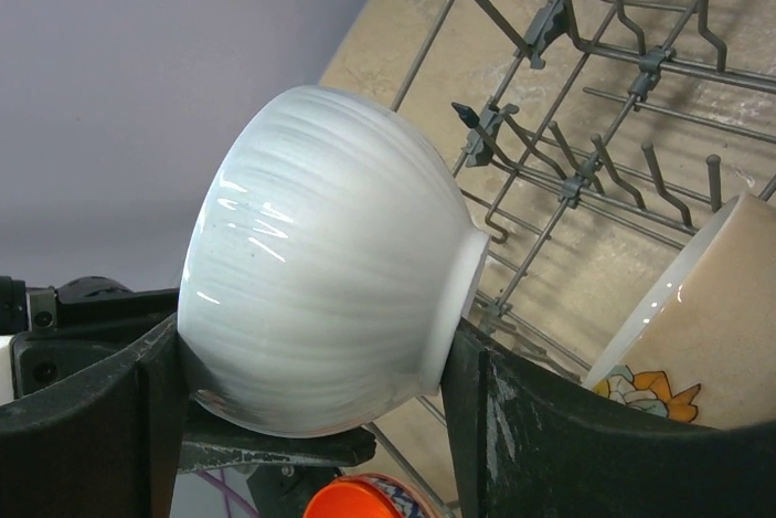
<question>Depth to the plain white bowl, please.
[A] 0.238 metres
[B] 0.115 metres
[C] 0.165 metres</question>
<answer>B</answer>
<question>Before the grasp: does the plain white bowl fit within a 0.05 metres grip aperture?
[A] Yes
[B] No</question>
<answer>B</answer>
